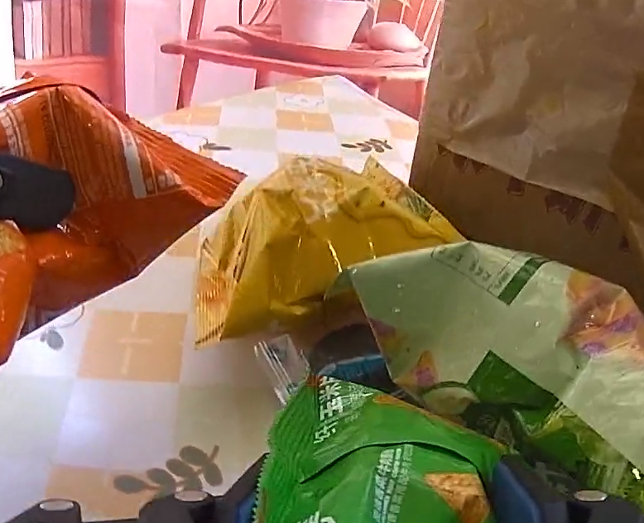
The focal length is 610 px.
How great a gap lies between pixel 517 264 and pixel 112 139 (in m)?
0.138

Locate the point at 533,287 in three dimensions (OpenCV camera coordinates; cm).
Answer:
(7.0, 0.8, 19.6)

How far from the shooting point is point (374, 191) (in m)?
0.283

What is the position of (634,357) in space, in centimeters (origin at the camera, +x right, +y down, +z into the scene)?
(9.8, 2.9, 17.5)

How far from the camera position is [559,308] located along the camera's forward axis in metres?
0.192

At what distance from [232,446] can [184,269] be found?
139mm

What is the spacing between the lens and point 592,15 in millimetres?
238

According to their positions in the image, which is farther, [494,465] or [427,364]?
[427,364]

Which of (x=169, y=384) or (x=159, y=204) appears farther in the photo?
(x=169, y=384)

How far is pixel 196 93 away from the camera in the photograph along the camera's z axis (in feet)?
3.253

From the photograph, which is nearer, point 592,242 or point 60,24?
point 592,242

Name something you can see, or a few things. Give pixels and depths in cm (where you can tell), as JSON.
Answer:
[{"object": "pale green snack bag", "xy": [524, 335], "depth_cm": 19.2}, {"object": "small clear-wrapped packet", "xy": [325, 352]}, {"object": "dark green snack bag", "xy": [391, 518], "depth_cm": 10.0}, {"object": "yellow snack bag", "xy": [300, 236], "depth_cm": 27.4}, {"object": "table", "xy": [127, 352], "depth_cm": 30.7}]

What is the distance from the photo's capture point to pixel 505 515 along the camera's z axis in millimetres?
101

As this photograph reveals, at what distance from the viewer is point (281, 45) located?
37.32 inches

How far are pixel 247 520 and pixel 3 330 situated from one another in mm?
96

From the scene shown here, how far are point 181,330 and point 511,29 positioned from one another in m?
0.226

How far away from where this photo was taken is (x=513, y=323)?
19.5 centimetres

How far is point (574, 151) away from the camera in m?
0.267
